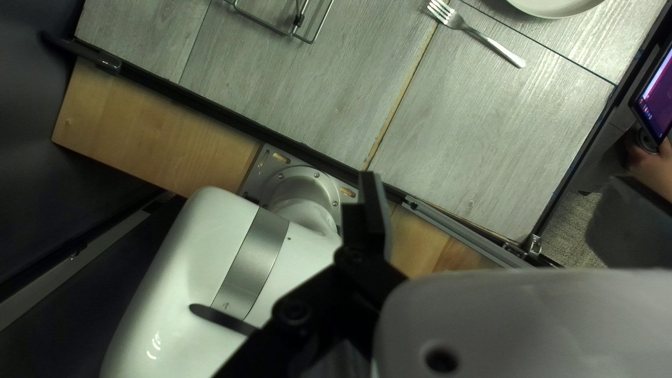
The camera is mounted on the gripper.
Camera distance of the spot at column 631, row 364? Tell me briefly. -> Around 63 millimetres.
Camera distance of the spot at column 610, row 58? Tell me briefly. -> Around 589 millimetres.
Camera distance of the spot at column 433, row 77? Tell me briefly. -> Around 581 millimetres.
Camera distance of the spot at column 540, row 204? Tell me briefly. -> Around 638 millimetres.
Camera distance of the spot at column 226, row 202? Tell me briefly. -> Around 319 millimetres.
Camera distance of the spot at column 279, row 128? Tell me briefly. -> Around 588 millimetres.
